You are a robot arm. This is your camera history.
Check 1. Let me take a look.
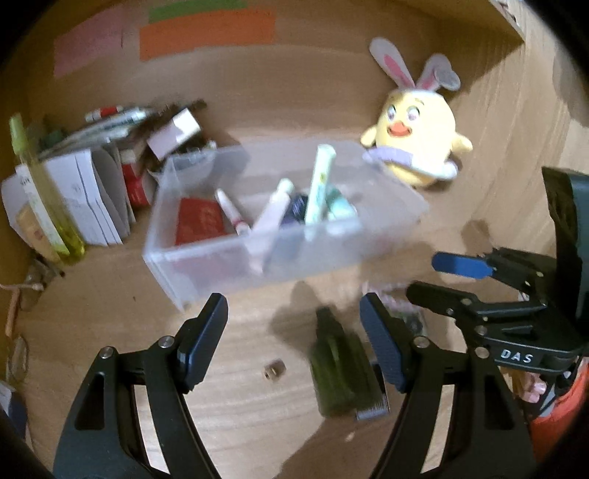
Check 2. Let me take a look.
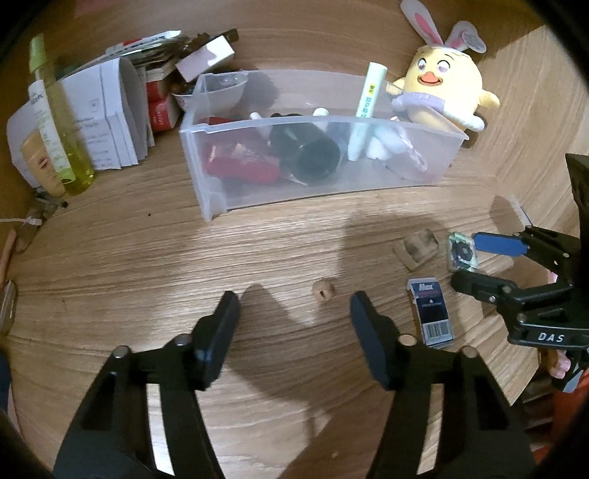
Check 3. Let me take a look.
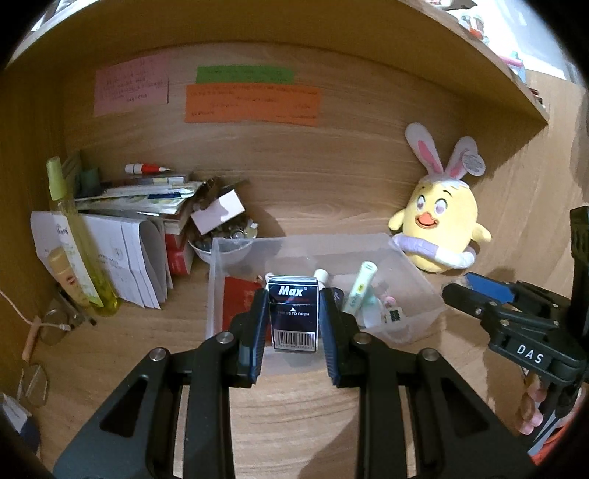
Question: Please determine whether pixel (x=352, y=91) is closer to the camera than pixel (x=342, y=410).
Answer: No.

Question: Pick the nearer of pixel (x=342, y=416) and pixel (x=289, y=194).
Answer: Pixel (x=342, y=416).

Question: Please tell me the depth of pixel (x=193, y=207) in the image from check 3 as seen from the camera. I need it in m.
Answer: 0.297 m.

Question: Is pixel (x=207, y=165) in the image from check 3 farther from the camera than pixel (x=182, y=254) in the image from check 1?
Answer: Yes.

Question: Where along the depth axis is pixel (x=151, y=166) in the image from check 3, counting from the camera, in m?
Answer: 0.293 m.

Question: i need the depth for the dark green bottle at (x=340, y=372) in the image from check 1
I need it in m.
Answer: 0.120 m.

